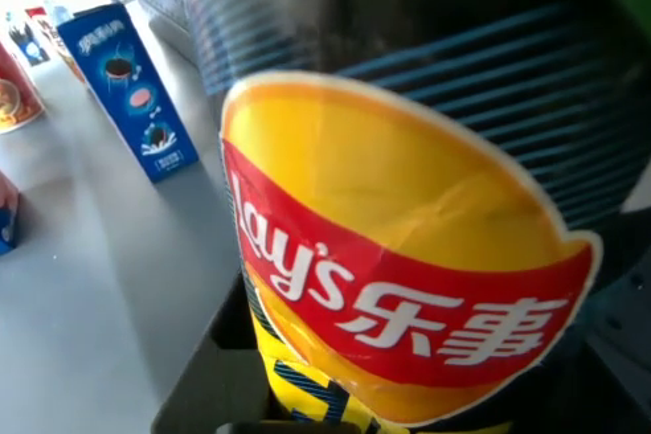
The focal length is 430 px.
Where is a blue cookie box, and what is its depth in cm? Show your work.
Pixel: (101, 36)
Edges: (102, 105), (158, 77)
Span in pixels = √((158 - 102)² + (105 - 77)²) = 63 px
True span ≈ 4.6 cm
Depth = focal length · true span / span in pixels = 430 · 4.6 / 63 = 31.4 cm
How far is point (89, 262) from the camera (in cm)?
35.1
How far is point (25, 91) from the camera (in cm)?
49.6
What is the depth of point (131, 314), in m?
0.30
